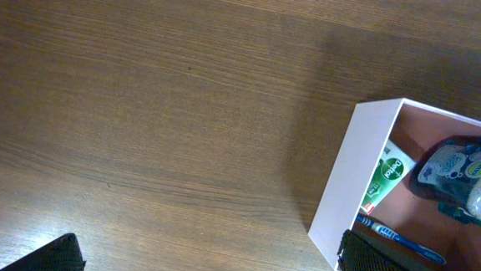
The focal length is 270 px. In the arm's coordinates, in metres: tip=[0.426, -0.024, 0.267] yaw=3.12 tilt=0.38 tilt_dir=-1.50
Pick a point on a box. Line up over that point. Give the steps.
Box: at (415, 124)
Going straight down, the gripper lands at: (222, 160)
Gap right in the image: about 0.253 m
Gap up in the image: about 0.050 m
Image right, in the arm's axes = (cos(yaw), sin(yaw)) = (cos(3.12), sin(3.12)) = (-1.000, 0.022)
Image up, in the arm's axes = (-sin(yaw), cos(yaw)) = (-0.022, -1.000)
Move = gap right * image right + gap up * image up = 0.253 * (-1.000, 0.022) + 0.050 * (-0.022, -1.000) = (-0.254, -0.044) m
New position = tip + move = (0.426, -0.024) + (-0.254, -0.044) = (0.172, -0.068) m
Distance to move = sqrt((-0.254)^2 + (-0.044)^2) = 0.258 m
Already lined up (within 0.02 m)? 0.258 >= 0.02, so no
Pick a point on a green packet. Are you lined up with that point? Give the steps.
Green packet: at (396, 164)
Going straight down, the gripper lands at: (222, 160)
Gap right in the image: about 0.216 m
Gap up in the image: about 0.001 m
Image right, in the arm's axes = (cos(yaw), sin(yaw)) = (cos(3.12), sin(3.12)) = (-1.000, 0.022)
Image up, in the arm's axes = (-sin(yaw), cos(yaw)) = (-0.022, -1.000)
Move = gap right * image right + gap up * image up = 0.216 * (-1.000, 0.022) + 0.001 * (-0.022, -1.000) = (-0.216, 0.004) m
New position = tip + move = (0.426, -0.024) + (-0.216, 0.004) = (0.210, -0.020) m
Distance to move = sqrt((-0.216)^2 + 0.004^2) = 0.216 m
Lined up (within 0.02 m)? 0.216 >= 0.02, so no
